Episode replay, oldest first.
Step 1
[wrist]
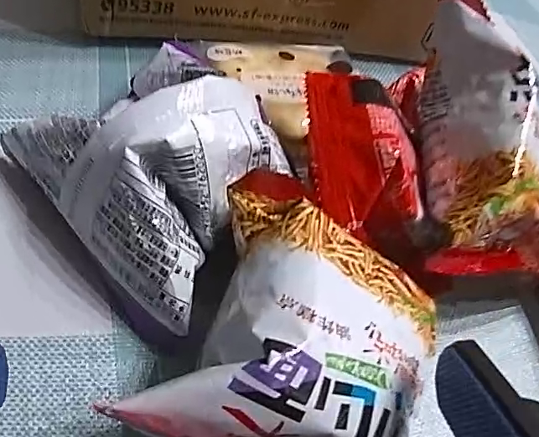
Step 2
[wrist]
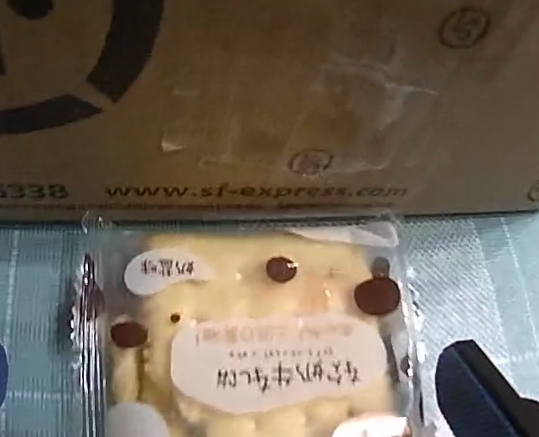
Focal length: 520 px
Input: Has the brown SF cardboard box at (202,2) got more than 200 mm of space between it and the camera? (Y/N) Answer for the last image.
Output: N
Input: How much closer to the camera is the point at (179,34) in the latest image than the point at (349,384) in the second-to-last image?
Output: 27 mm
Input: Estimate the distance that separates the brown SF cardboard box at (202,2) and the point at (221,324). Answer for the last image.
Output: 73 mm
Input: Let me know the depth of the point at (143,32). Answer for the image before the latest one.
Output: 210 mm
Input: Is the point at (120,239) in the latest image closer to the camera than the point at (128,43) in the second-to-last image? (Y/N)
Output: Y
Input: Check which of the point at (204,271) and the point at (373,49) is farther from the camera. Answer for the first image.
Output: The point at (373,49)
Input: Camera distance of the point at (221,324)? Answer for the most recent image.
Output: 120 mm
